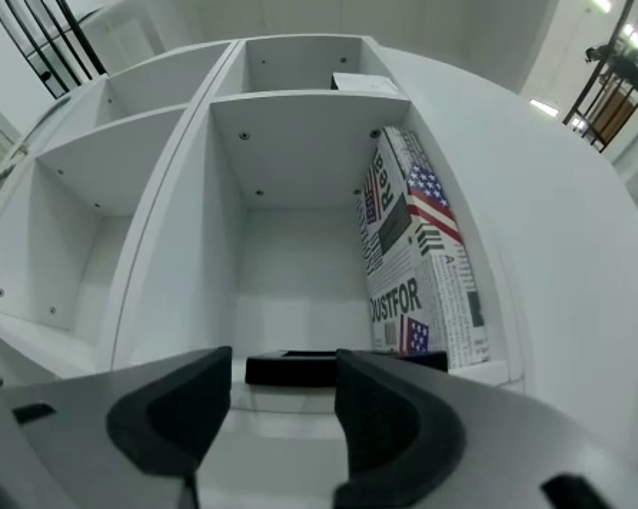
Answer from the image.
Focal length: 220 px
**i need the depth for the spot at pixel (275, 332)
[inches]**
Approximately 13.3 inches.

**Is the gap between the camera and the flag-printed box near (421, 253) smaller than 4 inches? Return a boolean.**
False

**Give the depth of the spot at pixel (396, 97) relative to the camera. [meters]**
Depth: 0.233 meters.

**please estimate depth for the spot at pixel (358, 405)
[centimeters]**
Estimated at 7.5 centimeters.

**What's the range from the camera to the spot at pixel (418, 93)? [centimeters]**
I'd say 24.3 centimeters.

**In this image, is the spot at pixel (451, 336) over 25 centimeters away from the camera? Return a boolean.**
False

